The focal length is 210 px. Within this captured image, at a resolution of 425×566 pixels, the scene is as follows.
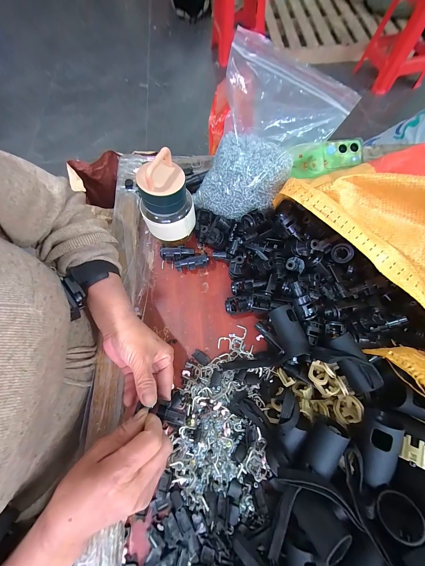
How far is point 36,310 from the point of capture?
17.7cm

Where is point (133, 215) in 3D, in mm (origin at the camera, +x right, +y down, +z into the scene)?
(-136, -116, 367)

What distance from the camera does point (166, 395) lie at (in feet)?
0.80

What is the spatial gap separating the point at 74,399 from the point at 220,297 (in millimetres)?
222

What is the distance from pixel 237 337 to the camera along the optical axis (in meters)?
0.30

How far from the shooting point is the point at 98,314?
0.848 feet

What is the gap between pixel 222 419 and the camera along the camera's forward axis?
250 millimetres

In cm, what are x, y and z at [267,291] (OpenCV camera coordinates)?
(8.1, 1.3, 29.7)

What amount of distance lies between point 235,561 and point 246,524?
0.096 feet

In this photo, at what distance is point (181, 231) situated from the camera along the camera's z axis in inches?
12.40

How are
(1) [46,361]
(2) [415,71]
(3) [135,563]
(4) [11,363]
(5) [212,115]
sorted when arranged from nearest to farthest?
(4) [11,363]
(1) [46,361]
(3) [135,563]
(5) [212,115]
(2) [415,71]

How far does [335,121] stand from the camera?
277 mm

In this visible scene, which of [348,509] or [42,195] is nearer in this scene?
[348,509]

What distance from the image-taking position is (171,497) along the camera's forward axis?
23.0 cm

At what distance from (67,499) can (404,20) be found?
9.083 feet

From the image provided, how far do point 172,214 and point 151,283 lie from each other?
11.3 centimetres

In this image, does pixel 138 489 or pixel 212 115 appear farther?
pixel 212 115

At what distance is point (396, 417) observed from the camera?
19.6 cm

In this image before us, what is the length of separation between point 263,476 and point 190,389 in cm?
13.0

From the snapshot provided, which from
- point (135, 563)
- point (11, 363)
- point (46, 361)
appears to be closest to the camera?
point (11, 363)

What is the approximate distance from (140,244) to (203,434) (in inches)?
11.75

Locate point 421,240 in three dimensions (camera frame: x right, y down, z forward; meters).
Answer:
(0.236, -0.048, 0.226)
